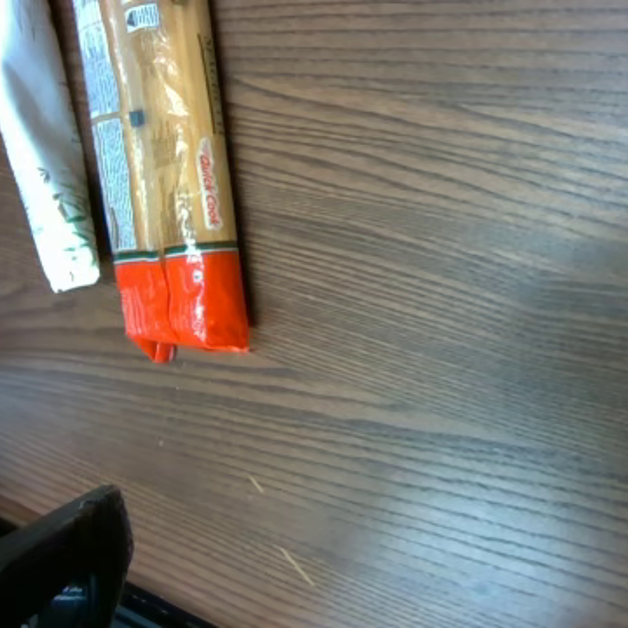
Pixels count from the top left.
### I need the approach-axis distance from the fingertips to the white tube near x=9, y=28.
0.292 m.

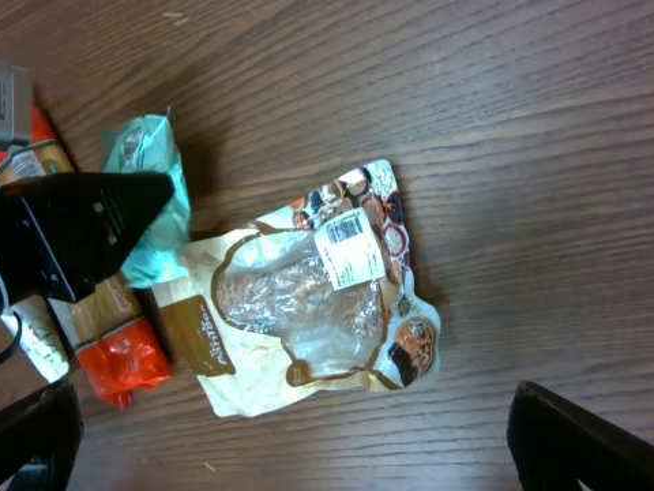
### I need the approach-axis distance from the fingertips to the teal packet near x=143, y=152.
0.249 m.

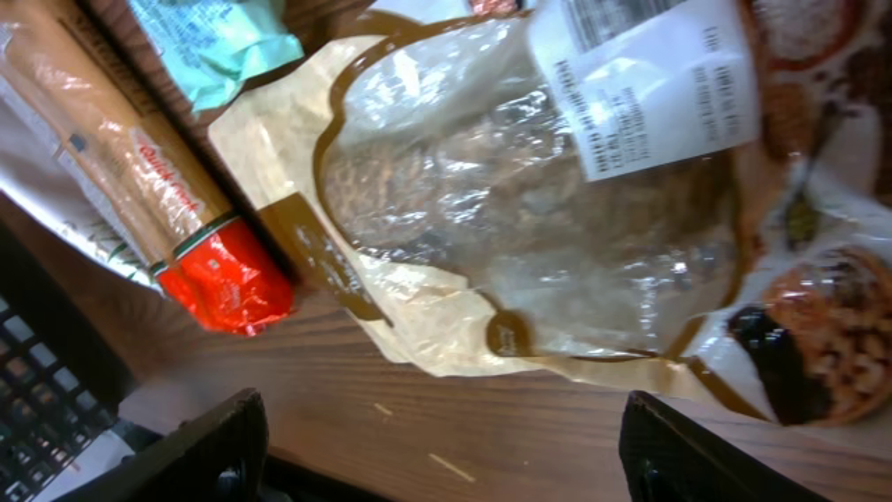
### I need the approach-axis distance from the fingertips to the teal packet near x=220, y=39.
0.092 m.

